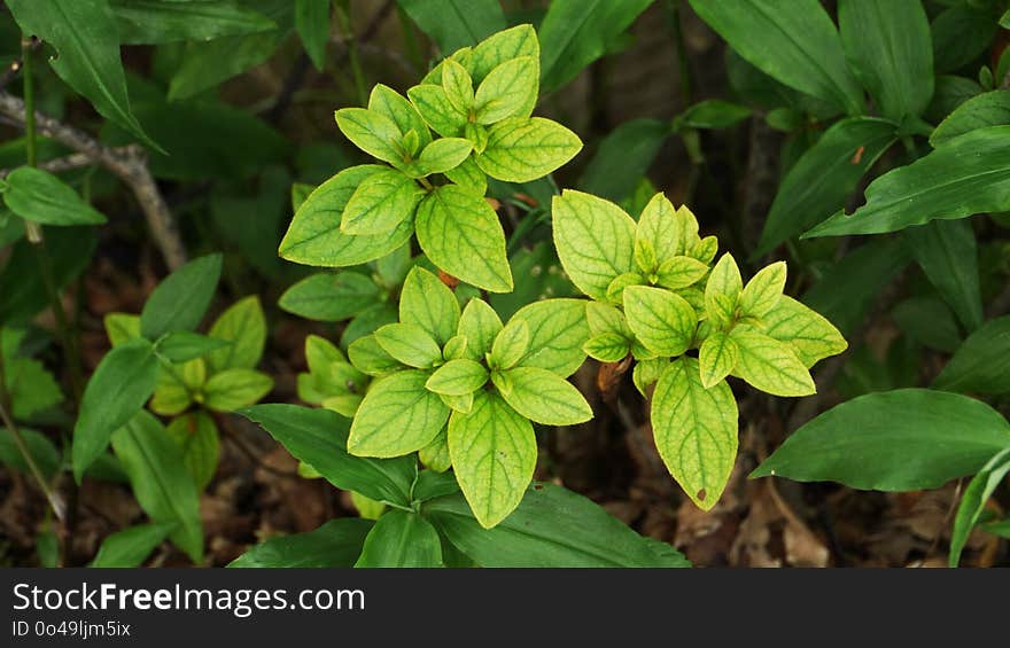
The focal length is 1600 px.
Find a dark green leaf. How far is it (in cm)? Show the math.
Position in the image: (548, 532)
Endpoints: (424, 514), (685, 560)
Span in pixels = √((685 − 424)² + (560 − 514)²) = 265 px
Real span ≈ 8.9 cm
Depth = focal length × real span / span in pixels = 1600 × 8.9 / 265 = 53.7 cm
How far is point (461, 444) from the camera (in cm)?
49.8
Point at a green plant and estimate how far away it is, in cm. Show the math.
Position in the image: (533, 356)
Endpoints: (317, 190), (808, 392)
Span in pixels = √((808 − 317)² + (392 − 190)²) = 531 px
Real span ≈ 16.7 cm
Depth = focal length × real span / span in pixels = 1600 × 16.7 / 531 = 50.3 cm
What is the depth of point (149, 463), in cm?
65.5
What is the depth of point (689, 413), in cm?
49.4
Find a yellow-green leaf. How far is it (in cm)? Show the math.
Position in the image: (694, 431)
Endpoints: (681, 358), (711, 508)
Span in pixels = √((711 − 681)² + (508 − 358)²) = 153 px
Real span ≈ 4.7 cm
Depth = focal length × real span / span in pixels = 1600 × 4.7 / 153 = 49.2 cm
